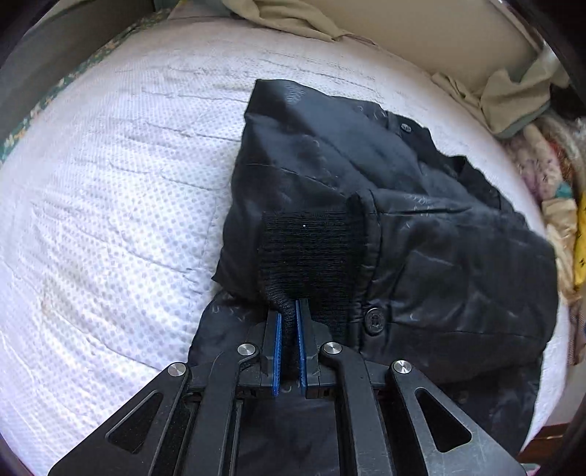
Tell me how far into the scene point (111,237) sits, measured from the camera. (Unit: cm) -> 14
Going by depth from the camera, is point (115,131) the nearer one relative to point (426,340)? (yes/no) -> no
Given point (244,69) and point (220,417), return the one closer to the camera. -> point (220,417)
Please report the distance between the lens and point (430,337). (Unit: cm) -> 11
Say how far point (244,69) is from point (220,417). (Unit: cm) -> 41
Give me the range from the camera to point (380,384). (Unit: cm) -> 6
I'm wondering how far point (111,237) is from point (380,384). (Unit: cm) -> 20
How far is it from point (426,340) over to point (115,131) in cm? -> 36
